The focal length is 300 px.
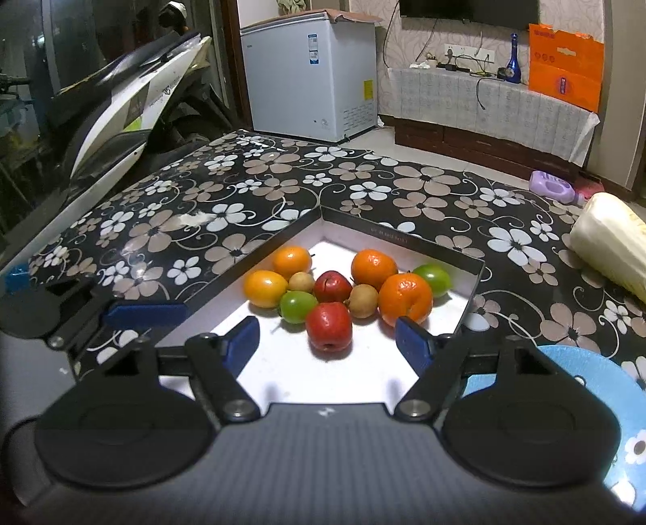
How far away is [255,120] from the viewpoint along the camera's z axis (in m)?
2.136

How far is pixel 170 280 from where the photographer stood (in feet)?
0.969

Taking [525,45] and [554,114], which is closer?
[554,114]

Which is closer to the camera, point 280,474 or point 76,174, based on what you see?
point 280,474

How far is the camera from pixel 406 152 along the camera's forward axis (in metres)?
1.726

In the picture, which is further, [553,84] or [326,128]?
[326,128]

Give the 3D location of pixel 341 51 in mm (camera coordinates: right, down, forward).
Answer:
(83, -1184, 1528)

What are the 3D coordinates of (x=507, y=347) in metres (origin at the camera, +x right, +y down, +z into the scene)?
(0.057, 0.031, 0.079)

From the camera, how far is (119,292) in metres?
0.282

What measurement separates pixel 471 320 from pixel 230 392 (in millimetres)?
221

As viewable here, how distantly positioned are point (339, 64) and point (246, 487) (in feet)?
6.287

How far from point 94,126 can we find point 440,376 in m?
1.188

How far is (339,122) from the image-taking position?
5.859 feet

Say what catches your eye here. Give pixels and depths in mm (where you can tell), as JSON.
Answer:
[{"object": "red apple", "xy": [329, 326], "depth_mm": 201}, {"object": "green fruit", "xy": [298, 306], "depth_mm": 226}, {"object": "blue plate", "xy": [598, 376]}]

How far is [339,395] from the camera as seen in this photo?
187mm

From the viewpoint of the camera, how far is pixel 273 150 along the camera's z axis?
1.886ft

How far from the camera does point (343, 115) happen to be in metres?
1.794

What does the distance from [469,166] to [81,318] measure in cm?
176.2
